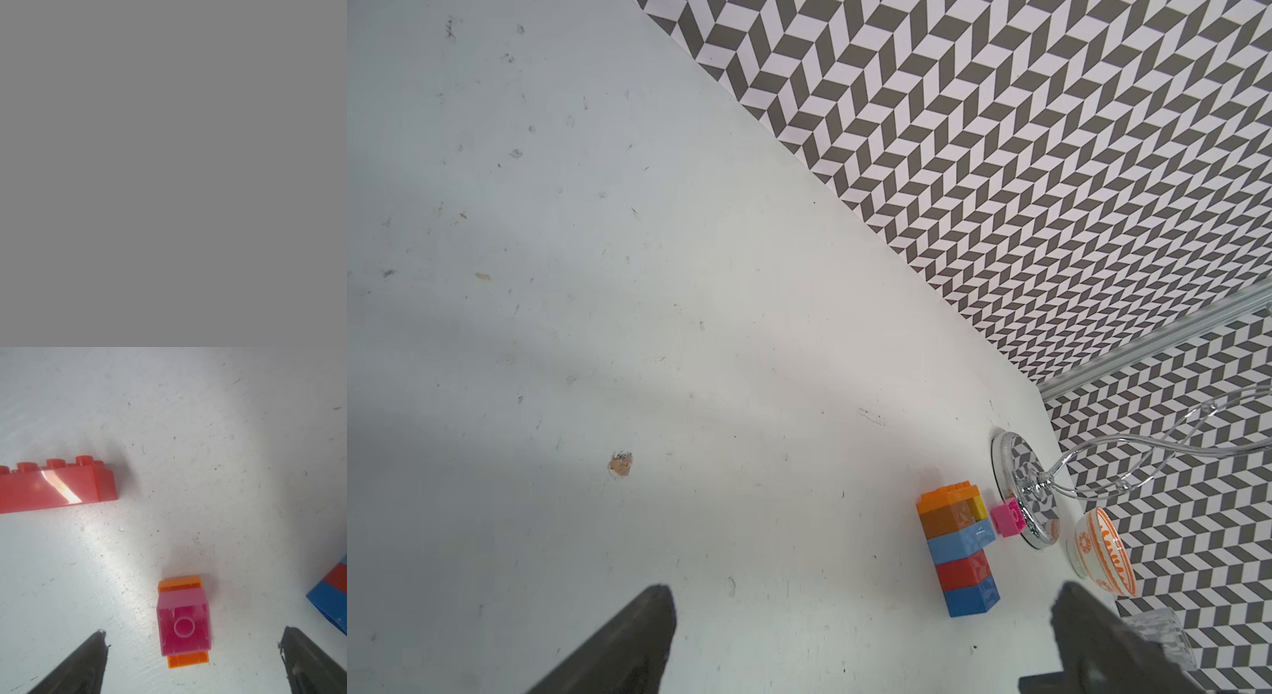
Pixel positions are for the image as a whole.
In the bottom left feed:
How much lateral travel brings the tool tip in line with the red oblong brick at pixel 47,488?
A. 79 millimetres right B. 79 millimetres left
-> B.
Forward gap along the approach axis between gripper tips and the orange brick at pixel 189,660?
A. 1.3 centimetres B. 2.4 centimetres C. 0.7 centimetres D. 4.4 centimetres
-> B.
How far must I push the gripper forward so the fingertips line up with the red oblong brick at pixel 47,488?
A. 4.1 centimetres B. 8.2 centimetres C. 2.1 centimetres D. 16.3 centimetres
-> A.
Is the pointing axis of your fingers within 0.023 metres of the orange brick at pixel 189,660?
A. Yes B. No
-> B.
